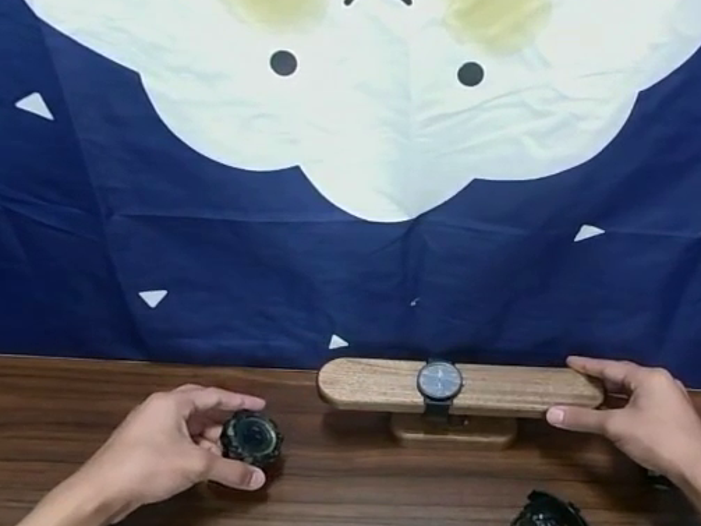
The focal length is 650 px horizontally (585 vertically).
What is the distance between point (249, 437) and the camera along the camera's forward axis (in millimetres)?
557

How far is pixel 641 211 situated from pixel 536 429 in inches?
10.05

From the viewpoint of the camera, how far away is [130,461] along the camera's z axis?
0.468 m

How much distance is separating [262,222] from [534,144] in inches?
9.28

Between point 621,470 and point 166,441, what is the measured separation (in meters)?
0.405

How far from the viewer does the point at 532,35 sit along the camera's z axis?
0.450 metres

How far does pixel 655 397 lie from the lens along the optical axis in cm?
48.1

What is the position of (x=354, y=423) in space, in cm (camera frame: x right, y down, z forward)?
(0.4, 17.4, 63.3)

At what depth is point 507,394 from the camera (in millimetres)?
559

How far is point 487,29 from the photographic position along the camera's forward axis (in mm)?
457

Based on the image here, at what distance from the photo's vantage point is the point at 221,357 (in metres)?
0.708

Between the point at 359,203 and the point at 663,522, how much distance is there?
16.15 inches

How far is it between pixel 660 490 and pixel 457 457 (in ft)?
0.636

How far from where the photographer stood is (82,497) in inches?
17.36

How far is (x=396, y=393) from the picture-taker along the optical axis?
1.859ft

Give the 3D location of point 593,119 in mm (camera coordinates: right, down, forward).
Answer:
(178, -116, 473)

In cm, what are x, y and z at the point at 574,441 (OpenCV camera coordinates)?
(21.9, 19.3, 60.4)
